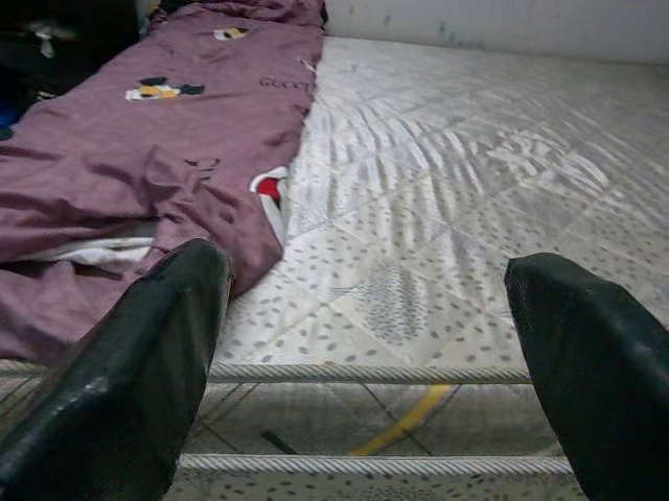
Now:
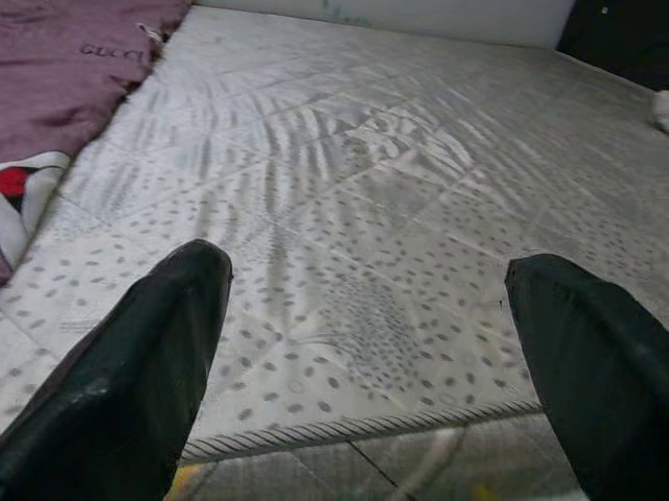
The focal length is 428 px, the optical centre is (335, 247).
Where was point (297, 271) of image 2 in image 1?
[479, 265]
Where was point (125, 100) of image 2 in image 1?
[304, 124]
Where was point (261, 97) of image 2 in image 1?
[407, 121]
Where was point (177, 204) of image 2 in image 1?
[372, 208]
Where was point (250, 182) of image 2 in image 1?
[422, 193]
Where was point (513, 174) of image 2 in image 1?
[651, 194]
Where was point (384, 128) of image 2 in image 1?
[519, 150]
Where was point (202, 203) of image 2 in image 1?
[391, 209]
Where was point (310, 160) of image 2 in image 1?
[465, 177]
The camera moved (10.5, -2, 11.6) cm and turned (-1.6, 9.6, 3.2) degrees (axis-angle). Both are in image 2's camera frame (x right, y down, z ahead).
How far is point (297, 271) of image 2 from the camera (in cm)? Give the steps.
In image 1: (479, 265)
Lens distortion: small
Corrected for the turn = (479, 265) rotated by (1.6, -9.6, -3.2) degrees = (403, 247)
Parallax in x = 403 - 297 = 106 px
Pixels from centre = 403 - 335 = 68 px
Depth = (focal length * move right - pixels from centre * move ahead) / parallax = (428 * 10.5 - 68 * 11.6) / 106 = (4494 - 788.8) / 106 = 3705.2 / 106 = 35.0 cm
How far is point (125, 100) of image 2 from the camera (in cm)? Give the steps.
In image 1: (304, 124)
Lens distortion: small
Corrected for the turn = (304, 124) rotated by (1.6, -9.6, -3.2) degrees = (222, 111)
Parallax in x = 222 - 125 = 97 px
Pixels from centre = 222 - 335 = -113 px
Depth = (focal length * move right - pixels from centre * move ahead) / parallax = (428 * 10.5 - (-113) * 11.6) / 97 = (4494 - (-1310.8)) / 97 = 5804.8 / 97 = 59.8 cm
